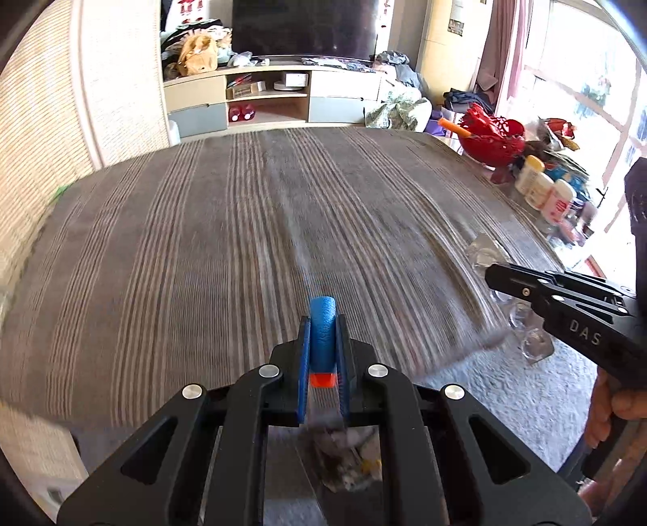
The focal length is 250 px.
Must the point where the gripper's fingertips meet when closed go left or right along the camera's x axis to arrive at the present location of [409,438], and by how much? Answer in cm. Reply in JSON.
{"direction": "right", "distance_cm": 2.1}

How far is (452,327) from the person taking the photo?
215 millimetres

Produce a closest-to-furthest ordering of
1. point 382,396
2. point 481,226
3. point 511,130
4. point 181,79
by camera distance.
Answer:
point 382,396
point 481,226
point 511,130
point 181,79

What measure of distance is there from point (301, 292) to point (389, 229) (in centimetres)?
14.1

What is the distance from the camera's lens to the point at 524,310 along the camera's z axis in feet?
0.440

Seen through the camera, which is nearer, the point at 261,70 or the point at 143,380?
the point at 143,380

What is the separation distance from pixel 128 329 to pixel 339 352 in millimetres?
216

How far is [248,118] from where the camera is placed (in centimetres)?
134.8

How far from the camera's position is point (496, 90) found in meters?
1.243

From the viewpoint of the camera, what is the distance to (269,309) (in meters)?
0.214

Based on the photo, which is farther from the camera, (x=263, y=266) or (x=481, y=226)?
(x=481, y=226)

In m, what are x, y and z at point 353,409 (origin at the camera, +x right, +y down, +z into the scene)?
(0.008, 0.043, 0.062)

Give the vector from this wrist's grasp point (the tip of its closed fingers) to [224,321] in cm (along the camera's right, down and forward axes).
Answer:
(-8.7, 1.8, 7.1)

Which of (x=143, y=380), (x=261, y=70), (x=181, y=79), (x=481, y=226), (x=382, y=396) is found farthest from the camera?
(x=261, y=70)

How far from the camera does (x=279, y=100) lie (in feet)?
4.730

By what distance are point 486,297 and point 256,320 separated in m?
0.249

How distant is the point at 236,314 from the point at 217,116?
1.458 m

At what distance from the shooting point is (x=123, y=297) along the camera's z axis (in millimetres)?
198

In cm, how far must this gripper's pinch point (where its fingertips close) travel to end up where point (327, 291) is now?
10.2

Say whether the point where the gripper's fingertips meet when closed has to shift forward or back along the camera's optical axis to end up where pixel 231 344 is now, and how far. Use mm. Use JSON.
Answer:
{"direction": "forward", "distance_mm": 57}

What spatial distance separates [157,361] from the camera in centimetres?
16.5

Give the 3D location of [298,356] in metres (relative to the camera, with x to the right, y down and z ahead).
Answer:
(-0.009, 0.035, 0.085)

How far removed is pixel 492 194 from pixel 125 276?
623 mm

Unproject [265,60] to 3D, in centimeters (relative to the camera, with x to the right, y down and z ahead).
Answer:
(-38.5, -130.7, 119.9)

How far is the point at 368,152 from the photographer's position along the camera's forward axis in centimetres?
45.0

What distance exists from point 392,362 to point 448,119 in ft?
5.986

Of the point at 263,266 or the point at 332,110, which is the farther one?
the point at 332,110
